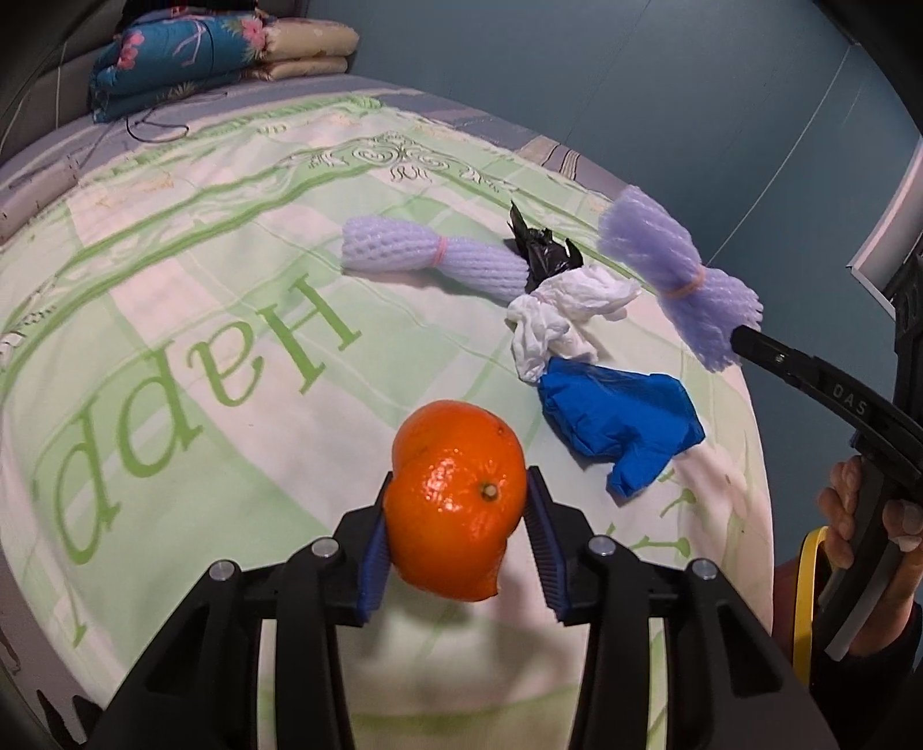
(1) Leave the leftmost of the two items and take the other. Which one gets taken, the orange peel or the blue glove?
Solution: the blue glove
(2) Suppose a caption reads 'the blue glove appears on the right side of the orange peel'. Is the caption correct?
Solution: yes
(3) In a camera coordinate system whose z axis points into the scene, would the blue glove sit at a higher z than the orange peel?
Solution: yes
